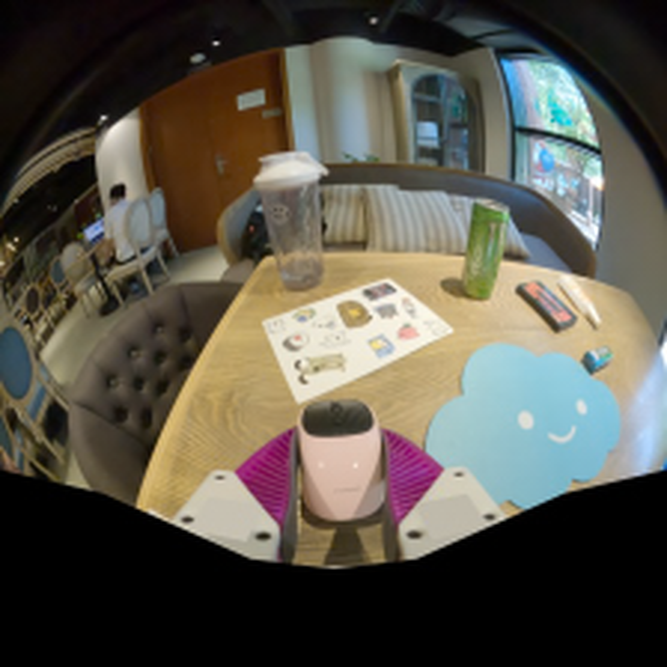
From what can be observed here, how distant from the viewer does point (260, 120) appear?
1.978 meters

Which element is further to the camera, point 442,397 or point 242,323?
point 242,323

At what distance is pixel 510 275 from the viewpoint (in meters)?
0.415

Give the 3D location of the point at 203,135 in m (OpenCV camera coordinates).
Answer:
(-1.461, -2.218, 1.975)

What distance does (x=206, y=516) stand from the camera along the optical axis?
2.55 inches

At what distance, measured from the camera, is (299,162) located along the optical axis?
0.294m

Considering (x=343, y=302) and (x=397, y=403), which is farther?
(x=343, y=302)

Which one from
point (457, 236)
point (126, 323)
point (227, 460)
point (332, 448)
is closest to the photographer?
point (332, 448)

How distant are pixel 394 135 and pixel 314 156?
34.22 inches

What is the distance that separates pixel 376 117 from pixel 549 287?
255.3cm

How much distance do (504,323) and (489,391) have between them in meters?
0.136

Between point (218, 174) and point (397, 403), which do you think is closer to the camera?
point (397, 403)

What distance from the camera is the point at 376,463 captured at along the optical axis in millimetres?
123

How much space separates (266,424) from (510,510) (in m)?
0.250

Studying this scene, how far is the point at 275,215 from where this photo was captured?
330mm

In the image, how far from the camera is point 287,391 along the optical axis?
0.882ft

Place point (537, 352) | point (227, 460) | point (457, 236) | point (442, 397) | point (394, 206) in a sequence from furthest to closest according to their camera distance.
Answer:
point (394, 206), point (457, 236), point (537, 352), point (442, 397), point (227, 460)

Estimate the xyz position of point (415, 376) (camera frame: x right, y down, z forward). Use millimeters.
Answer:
(87, 47, 268)

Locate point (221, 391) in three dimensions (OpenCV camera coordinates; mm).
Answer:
(-129, 67, 275)

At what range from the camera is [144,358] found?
1.668 ft

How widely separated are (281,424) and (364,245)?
0.966 metres

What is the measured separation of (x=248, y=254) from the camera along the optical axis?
1089mm

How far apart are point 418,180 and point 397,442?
1.401 meters
